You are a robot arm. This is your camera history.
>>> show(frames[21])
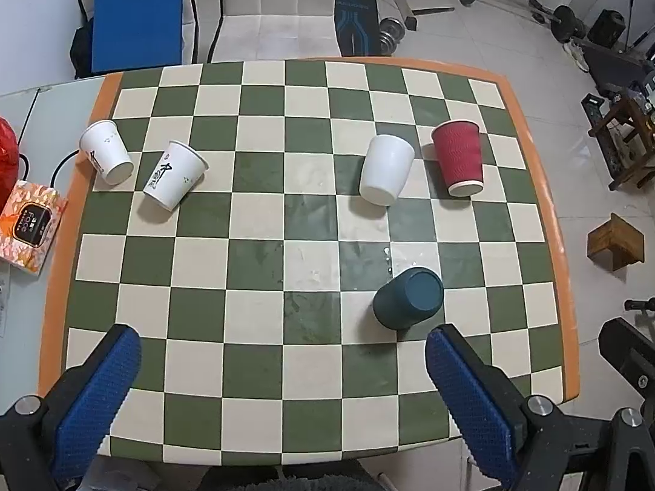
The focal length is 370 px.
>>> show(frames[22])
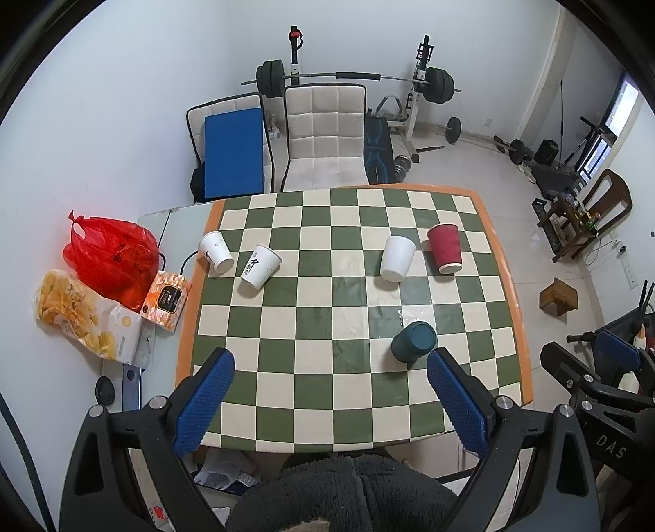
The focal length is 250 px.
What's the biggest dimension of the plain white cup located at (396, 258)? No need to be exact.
4 in
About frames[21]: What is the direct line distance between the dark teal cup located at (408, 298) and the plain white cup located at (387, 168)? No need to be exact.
8 in
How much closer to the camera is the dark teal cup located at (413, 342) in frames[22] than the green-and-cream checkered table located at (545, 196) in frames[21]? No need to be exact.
6 in
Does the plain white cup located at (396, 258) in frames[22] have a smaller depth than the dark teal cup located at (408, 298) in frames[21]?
no
